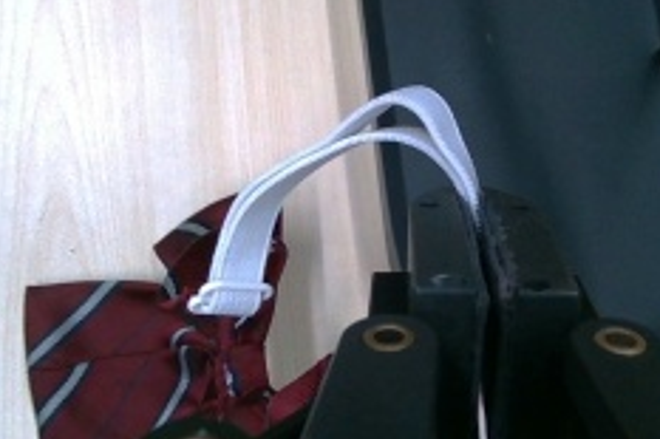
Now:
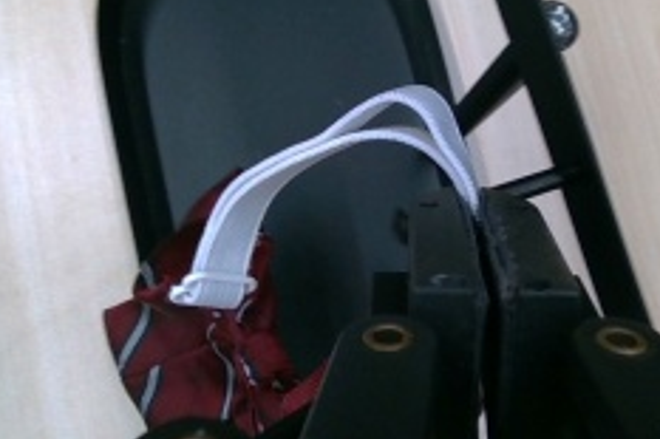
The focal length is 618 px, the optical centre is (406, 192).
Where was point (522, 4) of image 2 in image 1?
moved
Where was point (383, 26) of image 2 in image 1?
out of view
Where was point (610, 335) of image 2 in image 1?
on the gripper
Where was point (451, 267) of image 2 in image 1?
on the gripper
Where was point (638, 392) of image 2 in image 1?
on the gripper
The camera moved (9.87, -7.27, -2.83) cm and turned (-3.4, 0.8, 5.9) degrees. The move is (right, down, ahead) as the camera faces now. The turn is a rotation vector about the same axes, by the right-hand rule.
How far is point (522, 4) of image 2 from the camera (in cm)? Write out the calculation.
In image 1: it moved, so can't triangulate
Estimated depth ≈ 13.5 cm
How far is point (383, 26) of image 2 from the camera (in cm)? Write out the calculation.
In image 1: out of view, so can't triangulate
Estimated depth ≈ 32.4 cm
